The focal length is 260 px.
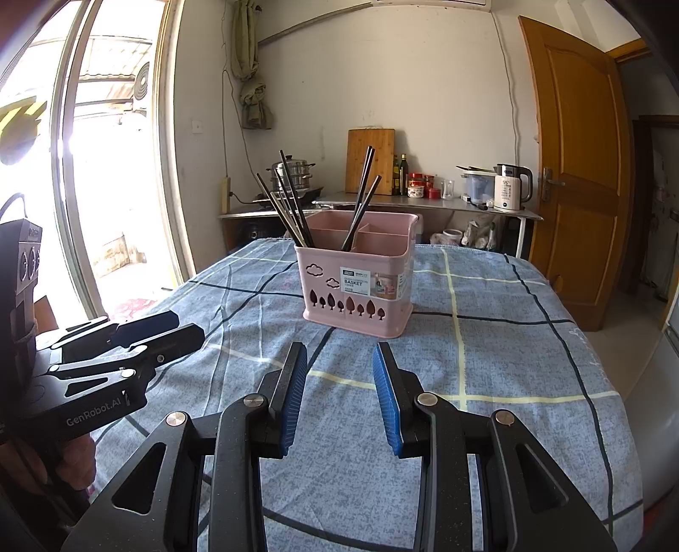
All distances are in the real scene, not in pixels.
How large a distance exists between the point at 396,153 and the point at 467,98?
24.75 inches

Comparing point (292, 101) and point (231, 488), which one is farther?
point (292, 101)

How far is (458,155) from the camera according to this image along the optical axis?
1361 mm

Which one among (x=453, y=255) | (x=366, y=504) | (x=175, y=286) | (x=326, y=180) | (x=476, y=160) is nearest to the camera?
(x=366, y=504)

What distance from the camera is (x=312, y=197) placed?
5.082ft

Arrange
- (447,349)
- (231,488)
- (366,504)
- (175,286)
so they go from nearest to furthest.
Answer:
(231,488) → (366,504) → (447,349) → (175,286)

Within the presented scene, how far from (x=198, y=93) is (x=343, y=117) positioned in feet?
3.135

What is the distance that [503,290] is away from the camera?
40.5 centimetres

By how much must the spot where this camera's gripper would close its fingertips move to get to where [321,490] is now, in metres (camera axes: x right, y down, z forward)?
(-0.014, 0.119, 0.023)

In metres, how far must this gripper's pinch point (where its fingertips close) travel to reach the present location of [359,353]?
0.175

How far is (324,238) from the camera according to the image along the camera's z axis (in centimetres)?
35.9

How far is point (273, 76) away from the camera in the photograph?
4.672ft

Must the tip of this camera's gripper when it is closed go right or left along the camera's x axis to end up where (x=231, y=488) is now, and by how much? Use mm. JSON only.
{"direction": "left", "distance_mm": 25}

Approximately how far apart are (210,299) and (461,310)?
42.6 centimetres

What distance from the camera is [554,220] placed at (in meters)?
1.020

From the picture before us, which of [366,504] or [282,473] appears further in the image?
[282,473]

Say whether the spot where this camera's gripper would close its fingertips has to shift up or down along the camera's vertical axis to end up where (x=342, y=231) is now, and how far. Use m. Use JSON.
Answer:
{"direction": "up", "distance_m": 0.108}

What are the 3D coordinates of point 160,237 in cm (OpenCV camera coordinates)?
(-108.3, -29.0, 131.1)

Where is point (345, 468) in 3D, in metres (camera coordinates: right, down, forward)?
(0.006, 0.145, 0.170)

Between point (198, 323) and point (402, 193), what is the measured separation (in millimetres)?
1463

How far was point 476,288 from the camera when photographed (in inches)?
16.55

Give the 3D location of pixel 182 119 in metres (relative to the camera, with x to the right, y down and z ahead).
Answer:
(-0.866, -0.922, 1.045)

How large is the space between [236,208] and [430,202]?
118.9 cm

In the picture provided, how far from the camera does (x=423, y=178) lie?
145.7 centimetres

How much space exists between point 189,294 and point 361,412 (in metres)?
0.408

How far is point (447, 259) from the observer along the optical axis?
54.4 cm

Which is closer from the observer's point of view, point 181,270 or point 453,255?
point 453,255
